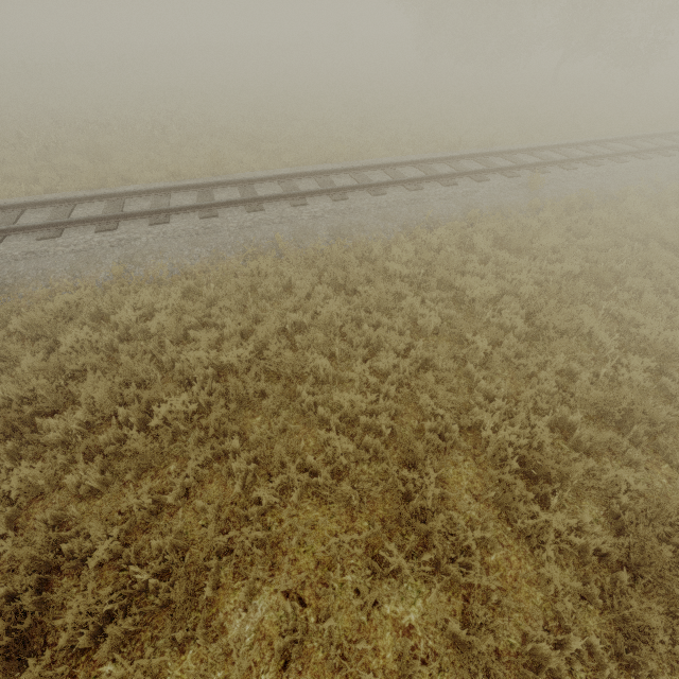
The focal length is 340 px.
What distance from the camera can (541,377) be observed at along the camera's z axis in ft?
18.6

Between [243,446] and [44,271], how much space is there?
20.8 ft

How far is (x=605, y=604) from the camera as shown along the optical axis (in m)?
3.71

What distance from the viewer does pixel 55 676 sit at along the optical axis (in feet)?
10.7

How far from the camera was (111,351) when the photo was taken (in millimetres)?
6340

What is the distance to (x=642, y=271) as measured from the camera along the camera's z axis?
7785mm

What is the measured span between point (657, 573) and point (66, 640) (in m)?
5.99

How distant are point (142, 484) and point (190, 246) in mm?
5768

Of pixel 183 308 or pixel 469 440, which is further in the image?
pixel 183 308

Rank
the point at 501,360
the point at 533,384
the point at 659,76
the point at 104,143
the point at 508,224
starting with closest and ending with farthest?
the point at 533,384, the point at 501,360, the point at 508,224, the point at 104,143, the point at 659,76

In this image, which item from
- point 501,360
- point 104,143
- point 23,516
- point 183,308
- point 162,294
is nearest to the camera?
point 23,516

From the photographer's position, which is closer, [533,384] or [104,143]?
[533,384]

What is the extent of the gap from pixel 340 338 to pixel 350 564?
133 inches

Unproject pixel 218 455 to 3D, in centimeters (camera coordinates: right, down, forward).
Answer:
(-175, 168, 490)

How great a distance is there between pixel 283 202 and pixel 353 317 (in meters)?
4.81

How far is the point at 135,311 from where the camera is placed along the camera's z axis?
23.6ft

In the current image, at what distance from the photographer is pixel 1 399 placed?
5.23 m

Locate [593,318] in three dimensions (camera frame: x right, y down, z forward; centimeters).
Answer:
(467, -38, 624)

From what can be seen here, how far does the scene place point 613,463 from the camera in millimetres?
4875

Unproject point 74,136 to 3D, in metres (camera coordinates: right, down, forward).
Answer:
(-11.72, -9.00, 15.03)

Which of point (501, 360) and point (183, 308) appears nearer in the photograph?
point (501, 360)

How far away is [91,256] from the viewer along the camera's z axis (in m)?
7.82

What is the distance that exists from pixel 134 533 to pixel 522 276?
8.16 metres
